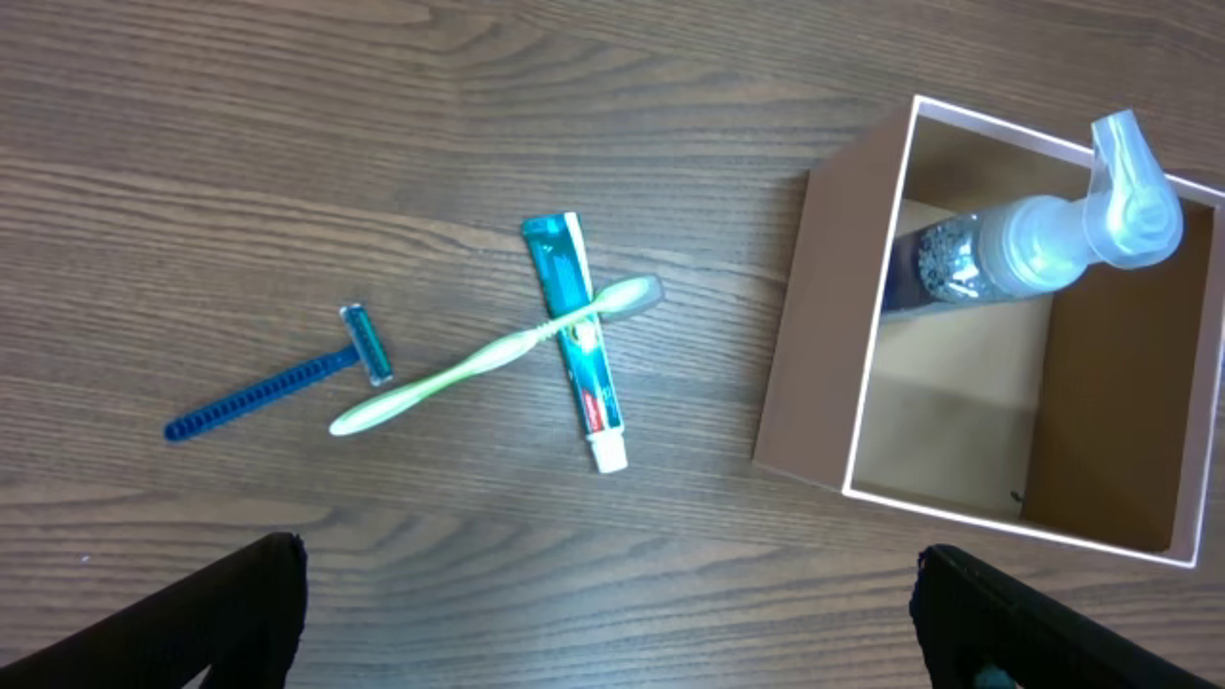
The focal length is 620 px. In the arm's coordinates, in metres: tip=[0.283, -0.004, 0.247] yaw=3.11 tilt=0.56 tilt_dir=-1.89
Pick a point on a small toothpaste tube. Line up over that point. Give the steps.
Small toothpaste tube: pixel (550, 230)
Going straight down, the gripper lands at: (532, 441)
Error right in the picture ~ 0.007 m
Error up in the picture ~ 0.118 m
Picture right, in the arm's axes = (cos(yaw), sin(yaw)) = (cos(3.11), sin(3.11)) = (-1.000, 0.032)
Picture up, in the arm's axes = (-sin(yaw), cos(yaw)) = (-0.032, -1.000)
Move = error right * picture right + error up * picture up = 0.007 * (-1.000, 0.032) + 0.118 * (-0.032, -1.000) = (-0.011, -0.118) m
Target = tip + move = (0.283, -0.004) + (-0.011, -0.118) = (0.272, -0.122) m
Distance to move = sqrt((-0.011)**2 + (-0.118)**2) = 0.119 m
Already lined up (within 0.02 m)? 0.119 >= 0.02, so no
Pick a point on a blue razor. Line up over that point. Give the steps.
Blue razor: pixel (215, 414)
Going straight down, the gripper lands at: (532, 441)
Error right in the picture ~ -0.162 m
Error up in the picture ~ 0.014 m
Picture right, in the arm's axes = (cos(yaw), sin(yaw)) = (cos(3.11), sin(3.11)) = (-1.000, 0.032)
Picture up, in the arm's axes = (-sin(yaw), cos(yaw)) = (-0.032, -1.000)
Move = error right * picture right + error up * picture up = -0.162 * (-1.000, 0.032) + 0.014 * (-0.032, -1.000) = (0.162, -0.019) m
Target = tip + move = (0.283, -0.004) + (0.162, -0.019) = (0.445, -0.023) m
Distance to move = sqrt(0.162**2 + (-0.019)**2) = 0.163 m
Already lined up (within 0.02 m)? 0.163 >= 0.02, so no
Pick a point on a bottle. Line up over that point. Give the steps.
Bottle: pixel (1005, 251)
Going straight down, the gripper lands at: (532, 441)
Error right in the picture ~ 0.185 m
Error up in the picture ~ 0.087 m
Picture right, in the arm's axes = (cos(yaw), sin(yaw)) = (cos(3.11), sin(3.11)) = (-1.000, 0.032)
Picture up, in the arm's axes = (-sin(yaw), cos(yaw)) = (-0.032, -1.000)
Move = error right * picture right + error up * picture up = 0.185 * (-1.000, 0.032) + 0.087 * (-0.032, -1.000) = (-0.188, -0.081) m
Target = tip + move = (0.283, -0.004) + (-0.188, -0.081) = (0.095, -0.085) m
Distance to move = sqrt((-0.188)**2 + (-0.081)**2) = 0.205 m
Already lined up (within 0.02 m)? 0.205 >= 0.02, so no
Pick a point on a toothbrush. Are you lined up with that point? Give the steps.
Toothbrush: pixel (636, 293)
Going straight down, the gripper lands at: (532, 441)
Error right in the picture ~ 0.054 m
Error up in the picture ~ 0.082 m
Picture right, in the arm's axes = (cos(yaw), sin(yaw)) = (cos(3.11), sin(3.11)) = (-1.000, 0.032)
Picture up, in the arm's axes = (-sin(yaw), cos(yaw)) = (-0.032, -1.000)
Move = error right * picture right + error up * picture up = 0.054 * (-1.000, 0.032) + 0.082 * (-0.032, -1.000) = (-0.057, -0.080) m
Target = tip + move = (0.283, -0.004) + (-0.057, -0.080) = (0.226, -0.084) m
Distance to move = sqrt((-0.057)**2 + (-0.080)**2) = 0.098 m
Lined up (within 0.02 m)? 0.098 >= 0.02, so no
